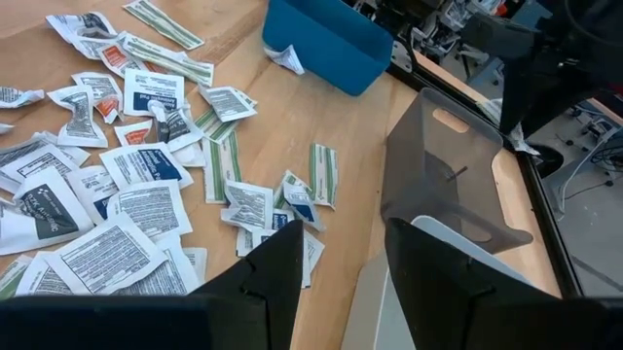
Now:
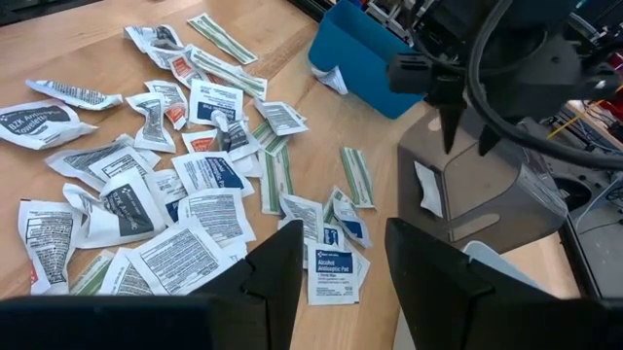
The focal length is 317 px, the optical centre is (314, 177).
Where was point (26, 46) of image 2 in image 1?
out of view
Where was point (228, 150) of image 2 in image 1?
[166, 140]
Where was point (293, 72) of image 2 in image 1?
[244, 54]
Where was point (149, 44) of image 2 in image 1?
[76, 33]
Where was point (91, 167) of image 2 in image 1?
[3, 169]
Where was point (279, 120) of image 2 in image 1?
[226, 105]
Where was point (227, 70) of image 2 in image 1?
[167, 57]
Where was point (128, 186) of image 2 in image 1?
[44, 186]
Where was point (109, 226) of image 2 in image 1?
[25, 229]
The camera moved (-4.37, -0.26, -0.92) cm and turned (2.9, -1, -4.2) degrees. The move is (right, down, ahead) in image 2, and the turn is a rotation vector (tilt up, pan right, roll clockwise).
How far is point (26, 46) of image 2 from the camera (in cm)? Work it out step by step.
In image 1: out of view, so can't triangulate
Depth by eye ~ 25.4 cm
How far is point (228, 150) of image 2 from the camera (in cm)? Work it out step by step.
In image 1: (166, 140)
Lens distortion: small
With the camera's turn undone = (166, 140) rotated by (-2.9, 1, 4.2) degrees = (176, 146)
Shift in x = 176 - 228 = -52 px
Pixels from centre = 176 - 314 = -138 px
Depth = (focal length * move right - pixels from centre * move ahead) / shift = (317 * (-4.37) - (-138) * (-0.92)) / (-52) = (-1385.29 - 126.96) / (-52) = -1512.25 / (-52) = 29.1 cm
